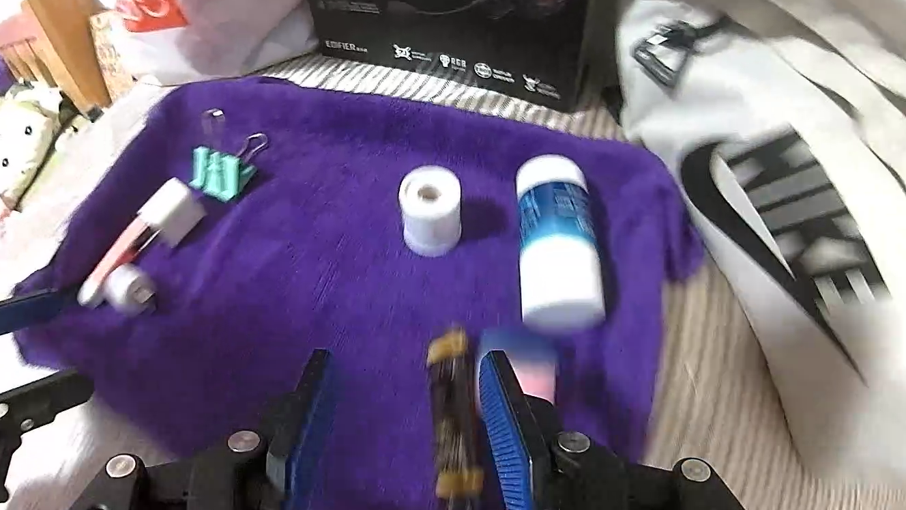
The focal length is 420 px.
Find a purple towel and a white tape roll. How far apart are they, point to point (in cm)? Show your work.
Purple towel: at (306, 263), depth ≈ 21.5 cm
White tape roll: at (428, 189), depth ≈ 19.9 cm
Difference in the image plane ≈ 7.2 cm
Depth difference = 21.5 - 19.9 = 1.6 cm
Total distance = √(difference in the image plane² + depth difference²) = √(7.2² + 1.6²) = 7.4 cm
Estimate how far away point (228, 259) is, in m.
0.22
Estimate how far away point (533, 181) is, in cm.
19.1
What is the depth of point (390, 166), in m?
0.24
